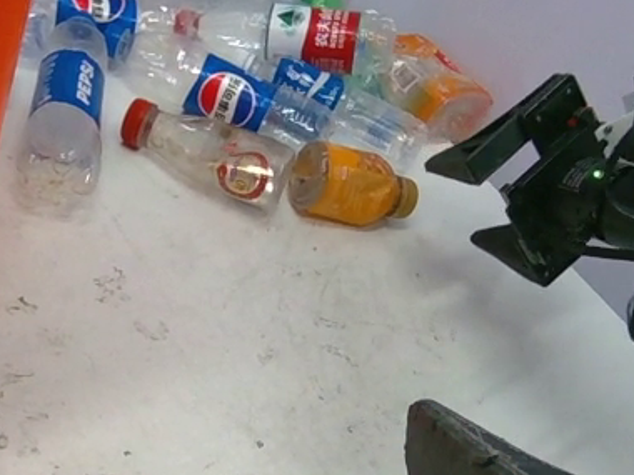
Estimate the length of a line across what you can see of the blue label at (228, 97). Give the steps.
Real size ≈ 7.1 cm
Endpoints: (196, 81), (265, 116)
Size in pixels = sqrt((265 - 196)^2 + (116 - 81)^2) = 77 px
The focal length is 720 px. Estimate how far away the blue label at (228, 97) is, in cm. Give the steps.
Distance from the camera = focal length * real size / size in pixels = 720 * 7.1 / 77 = 66.4 cm
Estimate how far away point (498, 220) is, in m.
0.785
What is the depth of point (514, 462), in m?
0.103
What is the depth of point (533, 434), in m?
0.597
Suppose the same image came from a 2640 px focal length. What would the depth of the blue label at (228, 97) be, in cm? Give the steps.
Distance from the camera = focal length * real size / size in pixels = 2640 * 7.1 / 77 = 243.4 cm
